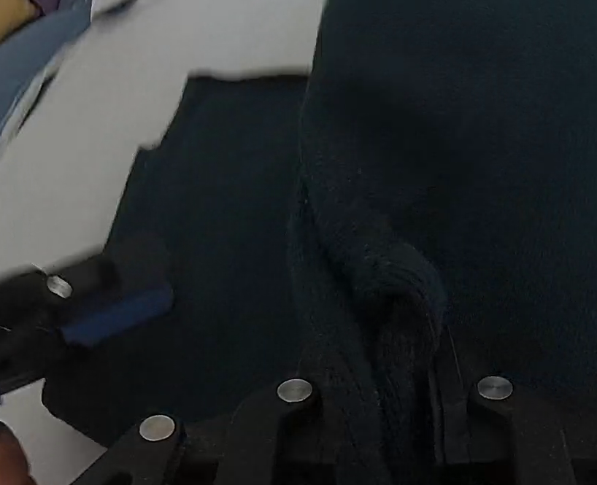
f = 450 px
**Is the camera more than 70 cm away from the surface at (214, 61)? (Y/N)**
N.

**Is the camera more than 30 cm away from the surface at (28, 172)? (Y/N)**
Y.

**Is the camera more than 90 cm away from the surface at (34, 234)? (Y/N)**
N.

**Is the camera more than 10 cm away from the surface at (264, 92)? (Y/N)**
Y.

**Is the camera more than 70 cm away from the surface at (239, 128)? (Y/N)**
N.

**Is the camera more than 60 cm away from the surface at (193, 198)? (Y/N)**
N.

